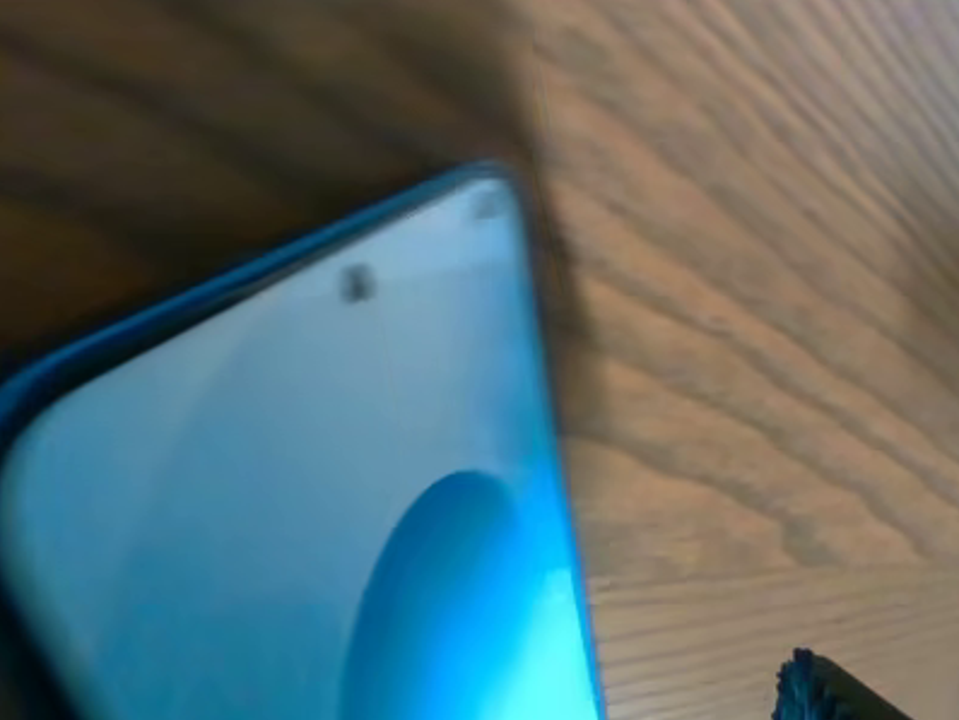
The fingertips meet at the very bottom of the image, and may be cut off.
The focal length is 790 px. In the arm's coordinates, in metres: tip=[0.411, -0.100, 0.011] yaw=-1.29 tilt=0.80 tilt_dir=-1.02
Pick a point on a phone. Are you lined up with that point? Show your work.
Phone: pixel (246, 540)
Where the gripper would land, going straight down: (480, 667)
Gap right in the image ≈ -0.031 m
Gap up in the image ≈ 0.028 m
Image right, in the arm's axes = (cos(yaw), sin(yaw)) = (cos(-1.29), sin(-1.29)) = (0.277, -0.961)
Image up, in the arm's axes = (-sin(yaw), cos(yaw)) = (0.961, 0.277)
Move = gap right × image right + gap up × image up = -0.031 × (0.277, -0.961) + 0.028 × (0.961, 0.277) = (0.018, 0.038) m
Goal = tip + move = (0.411, -0.100) + (0.018, 0.038) = (0.429, -0.062) m
Length of the move = √(0.018² + 0.038²) = 0.042 m
Lined up (within 0.02 m)? 0.042 ≥ 0.02, so no
